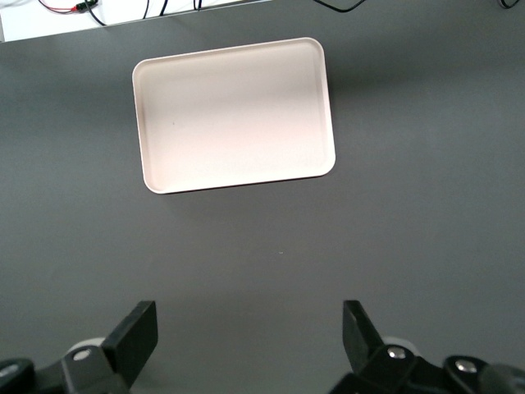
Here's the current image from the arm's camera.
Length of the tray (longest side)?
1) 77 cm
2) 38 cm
2
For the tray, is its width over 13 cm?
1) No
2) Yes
2
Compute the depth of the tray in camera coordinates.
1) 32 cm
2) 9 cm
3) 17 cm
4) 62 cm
4
